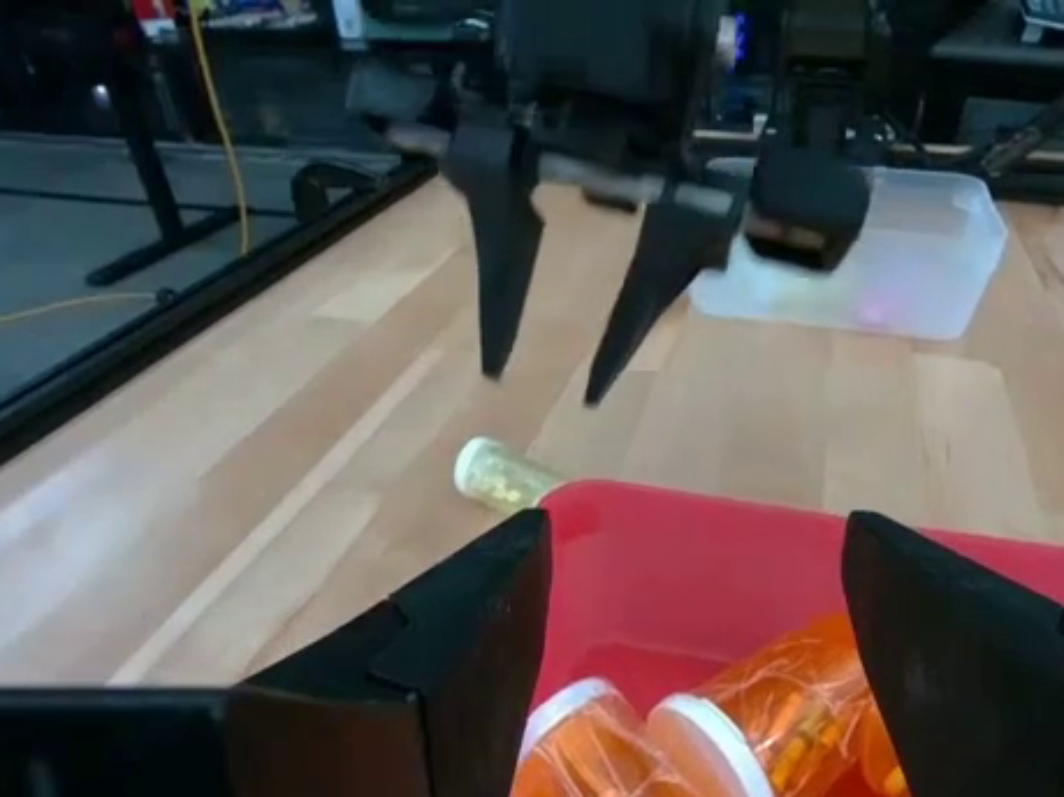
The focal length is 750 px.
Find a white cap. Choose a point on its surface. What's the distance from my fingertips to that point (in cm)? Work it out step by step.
Where the fingertips would meet: at (700, 556), depth: about 11.0 cm
White cap: at (698, 737), depth: about 18.6 cm
Ahead = object depth - fingertip depth = 18.6 - 11.0 = 7.6 cm
Right of the fingertips: about 0.7 cm
Down from the fingertips: about 5.9 cm
Distance = sqrt(ahead^2 + right^2 + down^2) = sqrt(7.6^2 + 0.7^2 + 5.9^2) = 9.6 cm
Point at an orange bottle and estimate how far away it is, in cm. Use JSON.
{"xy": [601, 786], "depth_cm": 18.0}
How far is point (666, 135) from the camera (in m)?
0.257
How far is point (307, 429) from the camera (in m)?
0.376
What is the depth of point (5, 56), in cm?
332.6
